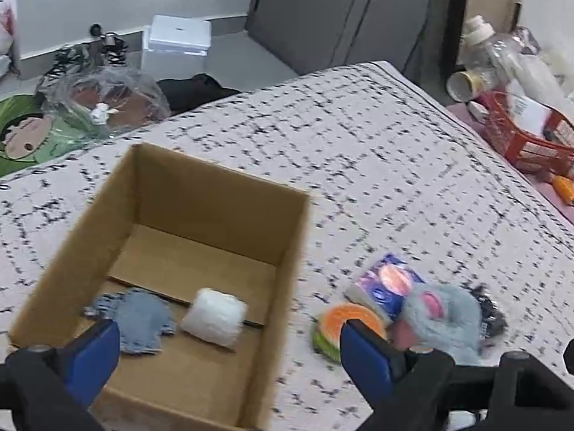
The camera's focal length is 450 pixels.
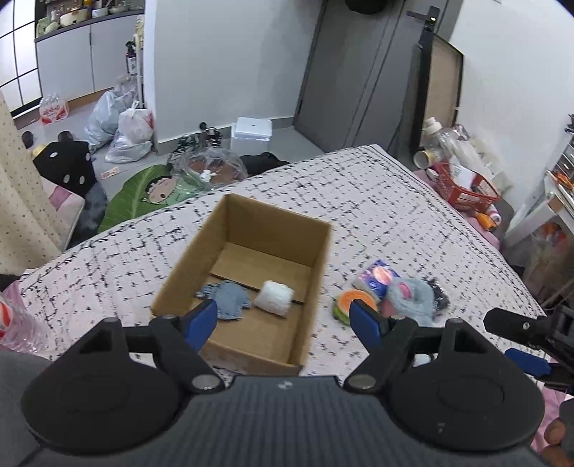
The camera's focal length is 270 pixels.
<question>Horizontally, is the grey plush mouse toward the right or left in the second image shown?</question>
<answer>right</answer>
